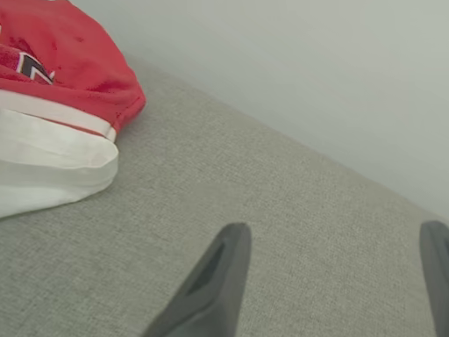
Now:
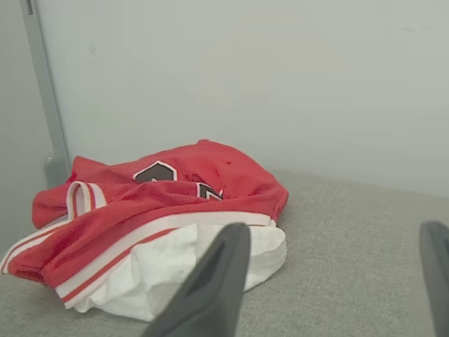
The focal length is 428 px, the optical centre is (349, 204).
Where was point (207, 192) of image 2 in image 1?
[33, 69]
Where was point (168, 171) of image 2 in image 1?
out of view
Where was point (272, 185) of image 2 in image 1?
[128, 86]
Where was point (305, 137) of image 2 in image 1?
[198, 39]
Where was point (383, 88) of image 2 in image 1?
[300, 17]
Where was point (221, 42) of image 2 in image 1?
out of view
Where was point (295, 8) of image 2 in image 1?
out of view
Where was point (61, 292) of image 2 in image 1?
out of view
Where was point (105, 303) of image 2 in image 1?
out of view
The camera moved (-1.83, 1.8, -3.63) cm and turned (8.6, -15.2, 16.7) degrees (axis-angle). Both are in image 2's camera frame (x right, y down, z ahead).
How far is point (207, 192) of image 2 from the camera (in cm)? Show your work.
Match in image 1: (33, 69)
Lens distortion: too large to triangulate
Depth: about 36.2 cm
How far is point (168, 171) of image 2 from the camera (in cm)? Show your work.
Match in image 1: out of view, so can't triangulate
Depth: about 38.2 cm
